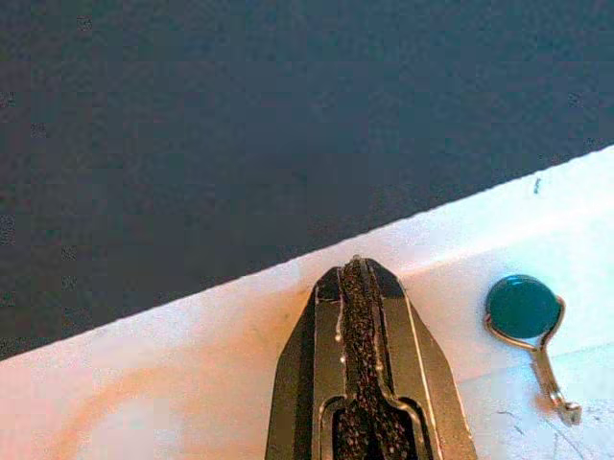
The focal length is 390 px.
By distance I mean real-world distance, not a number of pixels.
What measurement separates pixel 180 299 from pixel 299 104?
0.241ft

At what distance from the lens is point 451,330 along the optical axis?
0.369 feet

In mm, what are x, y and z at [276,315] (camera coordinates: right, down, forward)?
(-10, 28, 123)

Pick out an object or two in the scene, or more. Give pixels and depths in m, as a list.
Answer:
- hook (523, 307): 0.107 m

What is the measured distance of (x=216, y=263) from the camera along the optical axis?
4.99 inches

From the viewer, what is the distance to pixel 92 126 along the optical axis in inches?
5.16

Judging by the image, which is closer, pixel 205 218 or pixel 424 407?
pixel 424 407

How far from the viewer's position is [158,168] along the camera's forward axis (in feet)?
0.42

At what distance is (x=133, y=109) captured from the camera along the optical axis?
0.422 ft

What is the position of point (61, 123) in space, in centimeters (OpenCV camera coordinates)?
(-8.4, -3.6, 13.2)

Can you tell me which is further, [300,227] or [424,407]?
[300,227]

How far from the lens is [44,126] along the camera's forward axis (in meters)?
0.13

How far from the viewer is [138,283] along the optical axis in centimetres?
13.1

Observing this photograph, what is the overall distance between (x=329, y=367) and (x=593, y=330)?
0.08 m

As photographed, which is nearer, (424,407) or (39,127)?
(424,407)

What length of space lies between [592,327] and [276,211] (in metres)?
0.10

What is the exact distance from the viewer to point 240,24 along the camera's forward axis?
0.12m

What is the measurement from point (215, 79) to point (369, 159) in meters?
0.06
